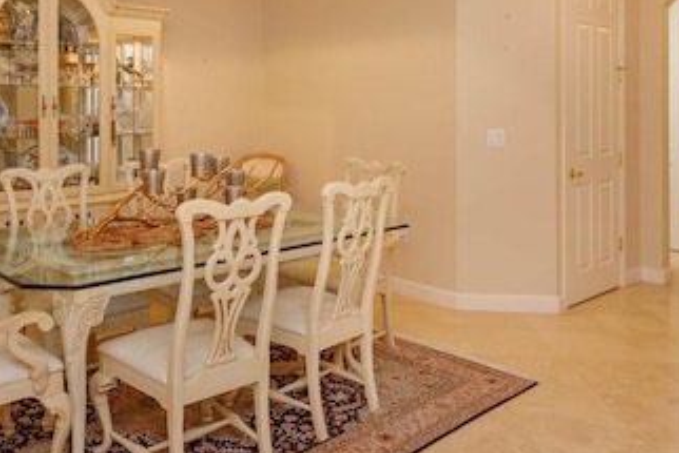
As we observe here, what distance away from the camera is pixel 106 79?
170 inches

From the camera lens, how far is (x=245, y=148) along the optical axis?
5.80m

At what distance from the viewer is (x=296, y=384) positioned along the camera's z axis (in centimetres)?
320

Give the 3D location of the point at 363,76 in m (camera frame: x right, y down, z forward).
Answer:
(0.16, -1.07, 5.12)

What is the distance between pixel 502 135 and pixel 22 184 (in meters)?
2.94

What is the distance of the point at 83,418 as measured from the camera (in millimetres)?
2331

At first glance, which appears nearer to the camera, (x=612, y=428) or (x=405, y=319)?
(x=612, y=428)

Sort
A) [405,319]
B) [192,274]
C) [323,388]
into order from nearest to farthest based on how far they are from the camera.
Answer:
[192,274] < [323,388] < [405,319]

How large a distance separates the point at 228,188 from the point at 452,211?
7.04ft

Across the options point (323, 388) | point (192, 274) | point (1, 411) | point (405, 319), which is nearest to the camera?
point (192, 274)

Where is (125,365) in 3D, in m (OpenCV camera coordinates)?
(-0.73, 0.47, 2.45)

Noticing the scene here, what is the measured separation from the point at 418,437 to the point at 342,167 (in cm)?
272

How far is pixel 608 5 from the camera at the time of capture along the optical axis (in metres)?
4.99

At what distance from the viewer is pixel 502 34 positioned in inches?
180

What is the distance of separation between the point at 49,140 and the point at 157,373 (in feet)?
7.61

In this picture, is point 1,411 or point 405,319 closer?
point 1,411

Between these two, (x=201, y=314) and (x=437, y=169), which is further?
(x=437, y=169)

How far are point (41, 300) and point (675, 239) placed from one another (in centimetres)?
574

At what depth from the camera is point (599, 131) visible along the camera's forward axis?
16.5 ft

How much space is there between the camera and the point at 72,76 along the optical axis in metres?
4.21

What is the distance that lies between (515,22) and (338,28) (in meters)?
1.30

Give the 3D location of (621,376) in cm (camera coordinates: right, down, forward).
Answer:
(129, 68, 373)

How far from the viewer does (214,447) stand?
277 cm
